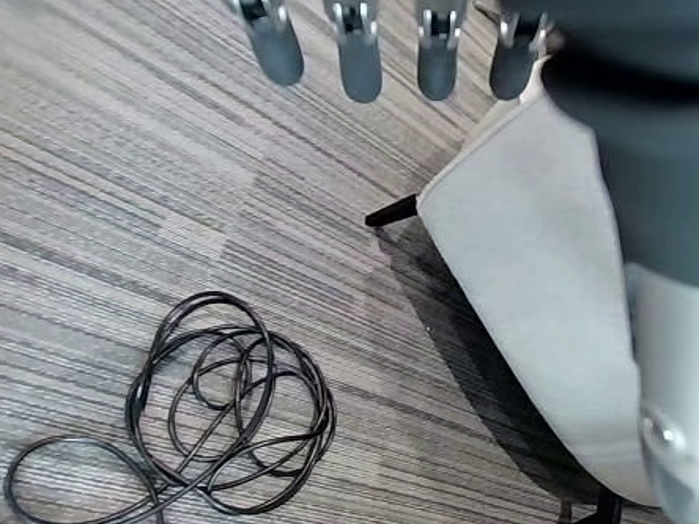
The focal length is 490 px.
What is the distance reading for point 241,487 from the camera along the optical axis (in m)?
0.546

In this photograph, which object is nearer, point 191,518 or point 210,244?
point 191,518

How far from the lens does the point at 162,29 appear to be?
722 mm

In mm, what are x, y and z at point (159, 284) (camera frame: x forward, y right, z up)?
(582, -207, -25)

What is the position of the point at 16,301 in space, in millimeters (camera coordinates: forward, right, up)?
(505, -304, -37)

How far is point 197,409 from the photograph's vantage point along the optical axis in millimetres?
550

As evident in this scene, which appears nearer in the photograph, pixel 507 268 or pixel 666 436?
pixel 666 436

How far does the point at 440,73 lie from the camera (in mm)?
151

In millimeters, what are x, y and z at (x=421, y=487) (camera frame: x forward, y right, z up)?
(667, 98, -309)

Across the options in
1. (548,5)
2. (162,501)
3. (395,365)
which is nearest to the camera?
(548,5)

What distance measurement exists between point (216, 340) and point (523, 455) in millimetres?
547

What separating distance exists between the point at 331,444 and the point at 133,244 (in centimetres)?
32.8

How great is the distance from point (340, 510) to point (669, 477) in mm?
551

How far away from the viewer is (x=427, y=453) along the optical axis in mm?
693

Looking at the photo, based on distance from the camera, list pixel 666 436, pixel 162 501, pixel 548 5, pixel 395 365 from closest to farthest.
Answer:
pixel 548 5, pixel 666 436, pixel 162 501, pixel 395 365

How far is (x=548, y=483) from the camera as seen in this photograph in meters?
0.808

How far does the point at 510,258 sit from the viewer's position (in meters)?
0.579

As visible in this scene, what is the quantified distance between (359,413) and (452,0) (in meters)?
0.598

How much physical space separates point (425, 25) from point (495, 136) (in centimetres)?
42.4

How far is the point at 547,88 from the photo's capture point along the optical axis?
0.075 meters

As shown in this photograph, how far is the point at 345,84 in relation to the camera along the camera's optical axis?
16.0 centimetres

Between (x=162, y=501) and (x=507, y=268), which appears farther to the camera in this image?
(x=507, y=268)

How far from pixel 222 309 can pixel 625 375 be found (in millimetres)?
475
